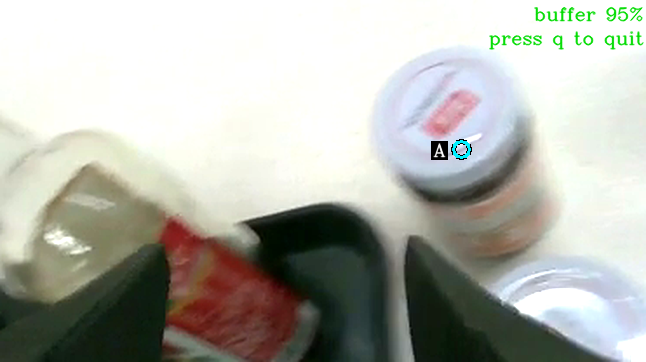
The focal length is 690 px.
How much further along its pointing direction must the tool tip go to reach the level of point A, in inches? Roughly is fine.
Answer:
4 in
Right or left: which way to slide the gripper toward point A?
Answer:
right
